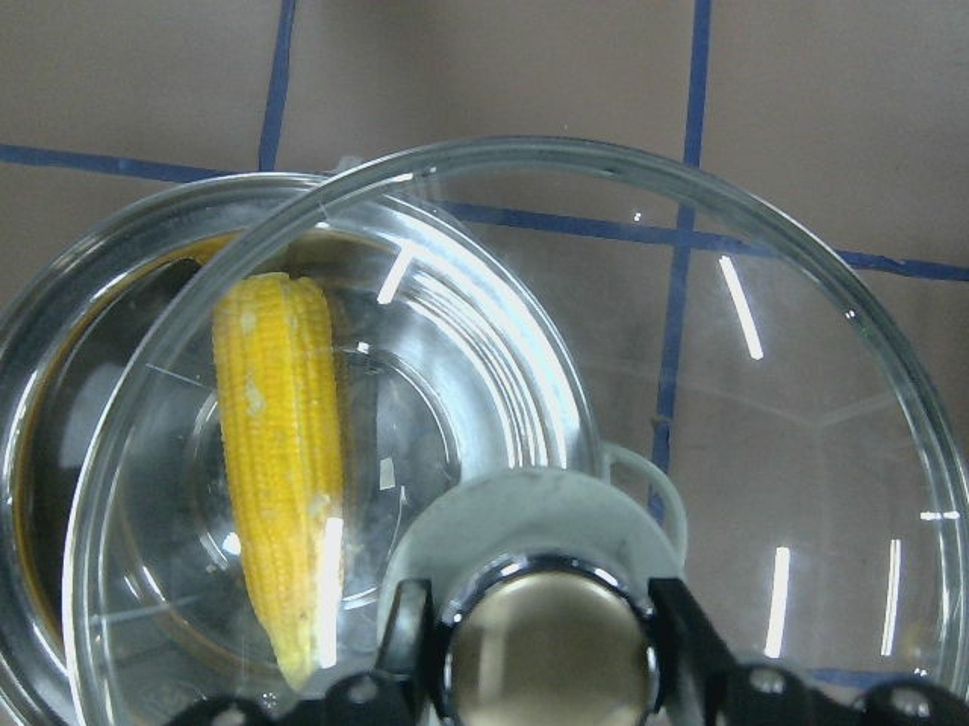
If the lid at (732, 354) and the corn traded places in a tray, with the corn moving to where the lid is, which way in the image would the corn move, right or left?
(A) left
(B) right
(B)
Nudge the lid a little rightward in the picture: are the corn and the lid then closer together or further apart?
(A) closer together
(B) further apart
(B)
